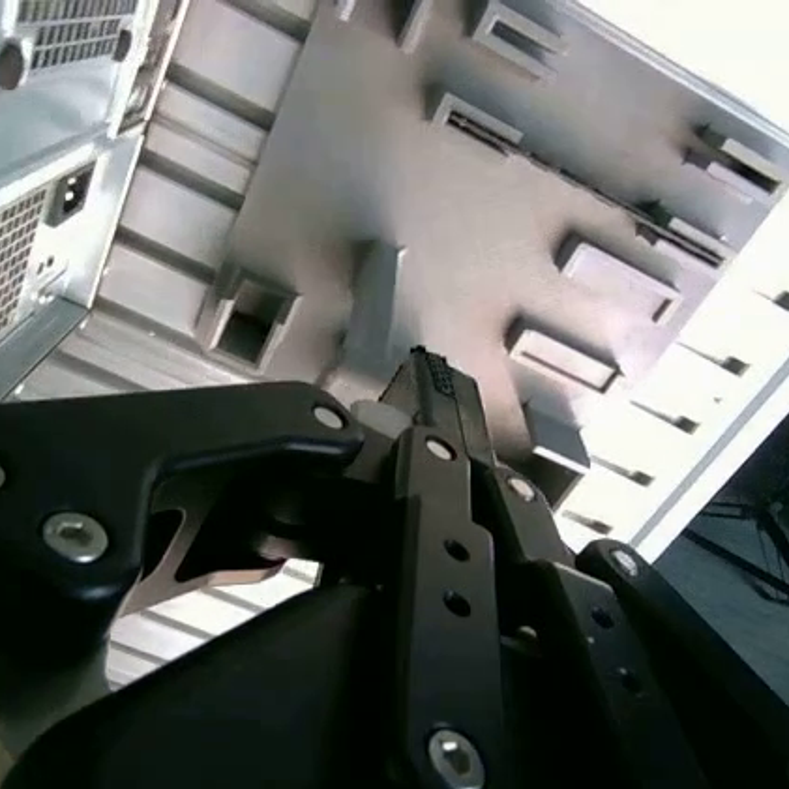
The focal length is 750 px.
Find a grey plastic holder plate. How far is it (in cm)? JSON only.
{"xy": [362, 167], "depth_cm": 33.2}
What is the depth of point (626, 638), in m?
0.10
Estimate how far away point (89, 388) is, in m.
0.41
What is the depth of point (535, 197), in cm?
33.4
